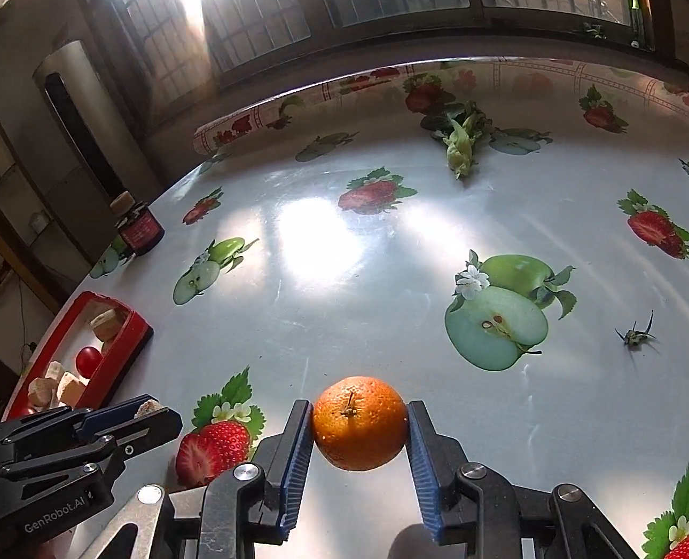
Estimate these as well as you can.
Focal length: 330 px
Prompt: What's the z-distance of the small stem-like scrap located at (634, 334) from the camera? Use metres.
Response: 0.131 m

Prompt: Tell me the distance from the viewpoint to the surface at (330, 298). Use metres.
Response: 0.225 m

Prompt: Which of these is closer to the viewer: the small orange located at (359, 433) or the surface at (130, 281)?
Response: the small orange located at (359, 433)

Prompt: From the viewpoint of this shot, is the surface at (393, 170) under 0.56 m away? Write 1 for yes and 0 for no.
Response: 1

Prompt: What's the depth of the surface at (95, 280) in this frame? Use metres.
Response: 0.404 m

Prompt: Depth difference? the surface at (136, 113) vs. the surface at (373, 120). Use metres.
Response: 1.148 m

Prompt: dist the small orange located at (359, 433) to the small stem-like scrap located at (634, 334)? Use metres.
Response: 0.166 m

